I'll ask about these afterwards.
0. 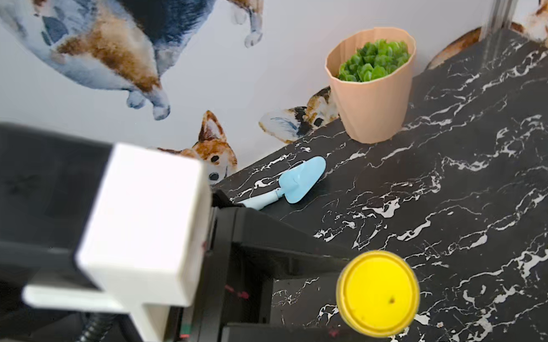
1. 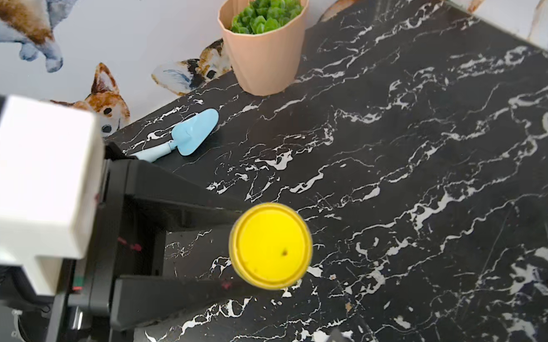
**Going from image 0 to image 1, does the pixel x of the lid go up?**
No

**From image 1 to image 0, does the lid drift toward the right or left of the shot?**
Right

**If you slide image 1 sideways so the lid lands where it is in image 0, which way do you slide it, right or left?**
Right

